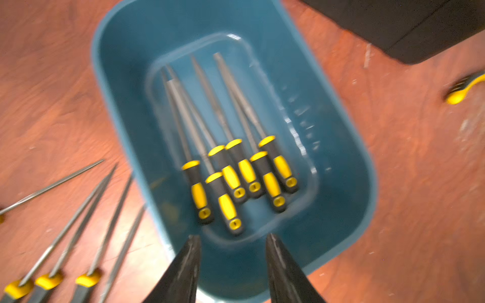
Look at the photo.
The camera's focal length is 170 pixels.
Looking through the gripper camera, what's the vertical distance between the gripper's aim line and the storage box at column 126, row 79? Round it. Write numbers in words.
Answer: three inches up
The storage box is on the left or the right of the end effector?
Answer: left
Given the gripper's current pointing direction, how far ahead of the fingertips is the storage box? Round it. Write numbers in words.
Answer: five inches
